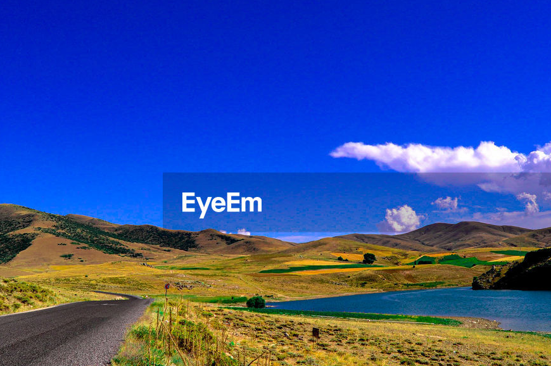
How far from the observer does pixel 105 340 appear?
15.0m

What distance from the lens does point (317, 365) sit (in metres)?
19.5

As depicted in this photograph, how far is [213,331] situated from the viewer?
23.8 metres

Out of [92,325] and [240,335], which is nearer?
[92,325]

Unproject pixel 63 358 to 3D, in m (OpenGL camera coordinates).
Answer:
(-6.61, -5.51, -11.60)

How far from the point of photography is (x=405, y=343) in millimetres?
28885

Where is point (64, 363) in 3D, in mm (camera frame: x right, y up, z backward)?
(-6149, -5322, -10839)

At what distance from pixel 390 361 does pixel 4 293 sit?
31.0 metres

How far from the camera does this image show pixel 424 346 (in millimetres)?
28096

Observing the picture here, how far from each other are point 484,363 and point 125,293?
73126 mm

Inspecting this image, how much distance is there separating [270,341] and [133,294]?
2453 inches

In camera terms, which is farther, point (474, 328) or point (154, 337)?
point (474, 328)

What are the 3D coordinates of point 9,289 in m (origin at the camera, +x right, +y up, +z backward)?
(-23.51, -9.56, -33.43)

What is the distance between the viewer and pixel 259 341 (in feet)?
80.7

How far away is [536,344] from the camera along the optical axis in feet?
100

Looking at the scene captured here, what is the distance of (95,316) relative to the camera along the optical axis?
2477 centimetres

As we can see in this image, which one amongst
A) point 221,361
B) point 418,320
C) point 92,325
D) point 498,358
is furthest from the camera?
point 418,320

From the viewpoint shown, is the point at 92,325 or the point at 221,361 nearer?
the point at 221,361

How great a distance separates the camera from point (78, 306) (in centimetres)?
3331

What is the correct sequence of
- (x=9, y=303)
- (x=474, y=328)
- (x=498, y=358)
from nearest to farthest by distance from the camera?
1. (x=498, y=358)
2. (x=9, y=303)
3. (x=474, y=328)

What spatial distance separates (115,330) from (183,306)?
1230 centimetres

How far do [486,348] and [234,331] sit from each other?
1928cm

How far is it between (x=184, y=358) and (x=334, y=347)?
1683cm
